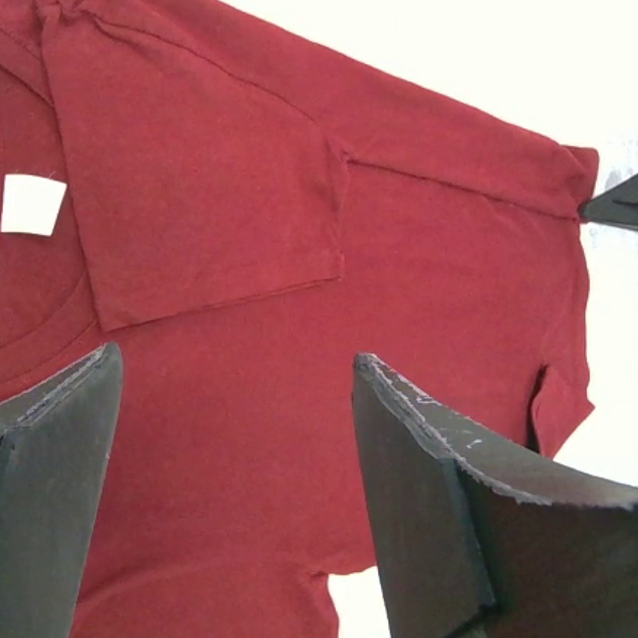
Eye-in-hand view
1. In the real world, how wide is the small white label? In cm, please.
Around 2.8 cm.
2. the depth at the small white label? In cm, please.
Around 30.3 cm.
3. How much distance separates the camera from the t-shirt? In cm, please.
Around 39.9 cm.
